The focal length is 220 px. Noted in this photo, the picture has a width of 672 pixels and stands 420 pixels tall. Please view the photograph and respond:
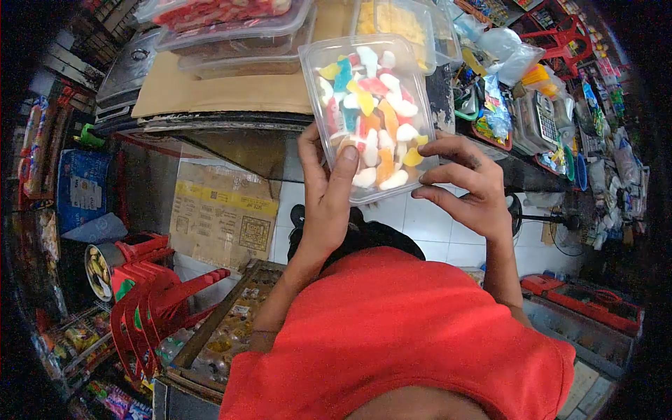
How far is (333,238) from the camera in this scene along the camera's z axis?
20.6 centimetres

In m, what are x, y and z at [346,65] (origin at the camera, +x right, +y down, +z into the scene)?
(0.011, -0.148, 0.179)

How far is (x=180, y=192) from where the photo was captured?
116.8 centimetres

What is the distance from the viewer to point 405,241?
1.655 feet

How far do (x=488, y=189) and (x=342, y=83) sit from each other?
170mm

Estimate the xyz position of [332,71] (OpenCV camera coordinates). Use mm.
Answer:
(-3, -143, 184)

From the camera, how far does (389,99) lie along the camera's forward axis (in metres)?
0.194

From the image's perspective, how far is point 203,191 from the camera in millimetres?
1205

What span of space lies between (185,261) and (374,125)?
5.076 ft

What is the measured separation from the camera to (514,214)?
4.566 ft

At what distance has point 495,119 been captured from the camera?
1.713 ft

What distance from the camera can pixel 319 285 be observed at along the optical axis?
8.73 inches

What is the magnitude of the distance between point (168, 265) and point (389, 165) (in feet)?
5.433

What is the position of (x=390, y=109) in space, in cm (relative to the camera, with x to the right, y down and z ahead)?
(5.6, -10.6, 19.7)

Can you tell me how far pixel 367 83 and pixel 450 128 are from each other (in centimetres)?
15.9

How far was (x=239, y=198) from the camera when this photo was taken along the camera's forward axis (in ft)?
4.043
